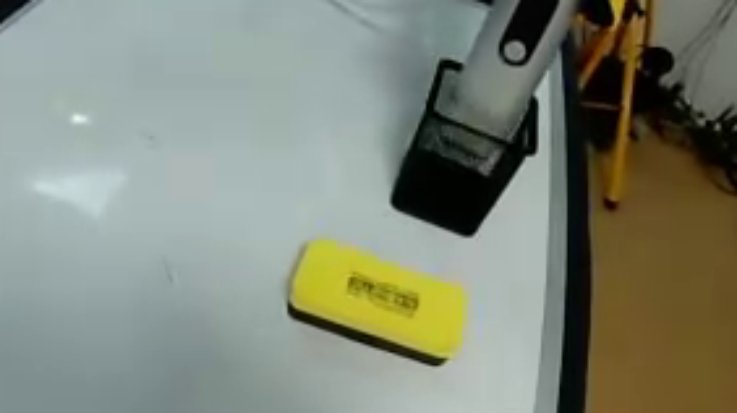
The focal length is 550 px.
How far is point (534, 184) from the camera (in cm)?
47.7
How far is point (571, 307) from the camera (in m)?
0.40
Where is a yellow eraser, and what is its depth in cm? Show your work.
Location: (393, 307)
Endpoints: (297, 273), (460, 330)
Size in pixels = √((460 - 297)² + (330 - 273)²) = 173 px
Physical size ≈ 10.7 cm
Distance = focal length · physical size / size in pixels = 550 · 10.7 / 173 = 34.0 cm
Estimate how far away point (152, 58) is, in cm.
46.4
